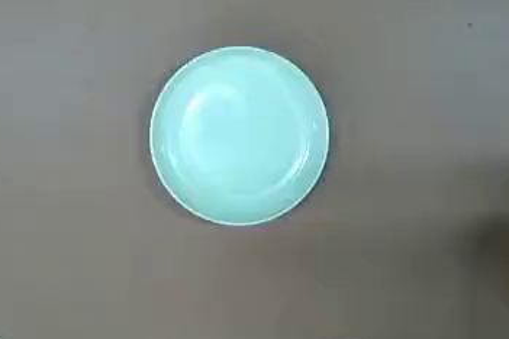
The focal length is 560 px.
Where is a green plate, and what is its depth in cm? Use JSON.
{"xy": [238, 122], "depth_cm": 64.2}
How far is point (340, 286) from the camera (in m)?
0.67
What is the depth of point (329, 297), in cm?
66.8
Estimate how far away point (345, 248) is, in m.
0.66
